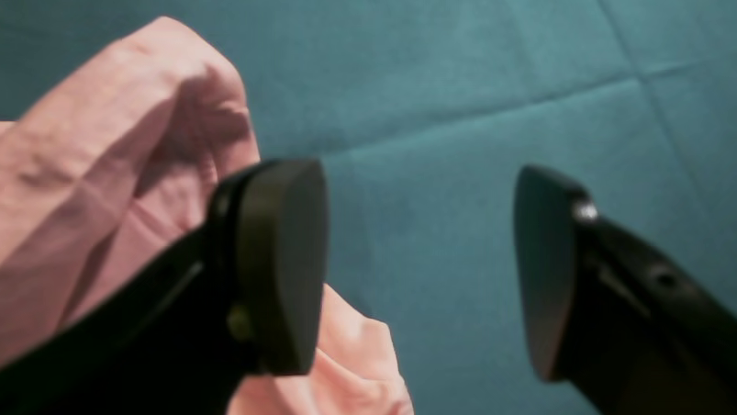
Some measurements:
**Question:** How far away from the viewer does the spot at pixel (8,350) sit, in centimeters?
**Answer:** ~17.2 cm

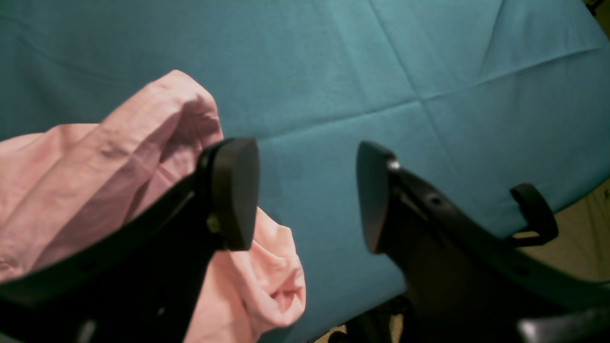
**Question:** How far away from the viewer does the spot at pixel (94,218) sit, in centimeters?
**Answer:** ~15.6 cm

